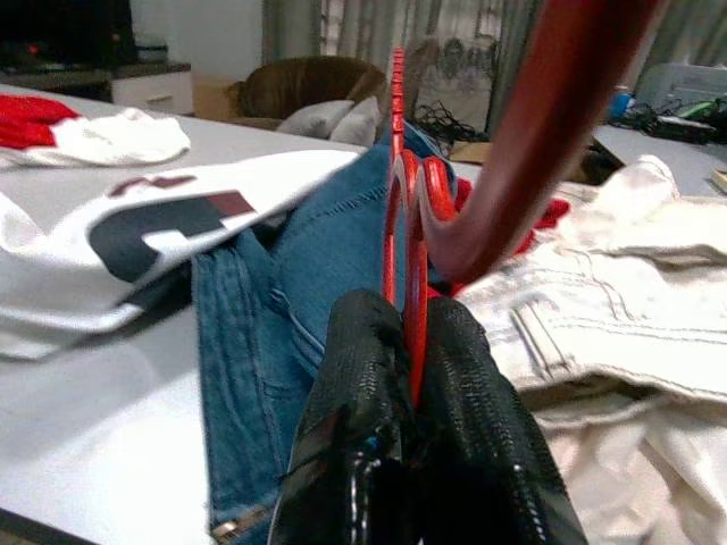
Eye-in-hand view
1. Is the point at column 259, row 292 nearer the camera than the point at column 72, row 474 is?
Nope.
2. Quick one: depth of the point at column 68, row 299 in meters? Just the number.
0.254
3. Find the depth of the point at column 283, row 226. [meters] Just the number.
0.340
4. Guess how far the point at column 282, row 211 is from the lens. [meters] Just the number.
0.340
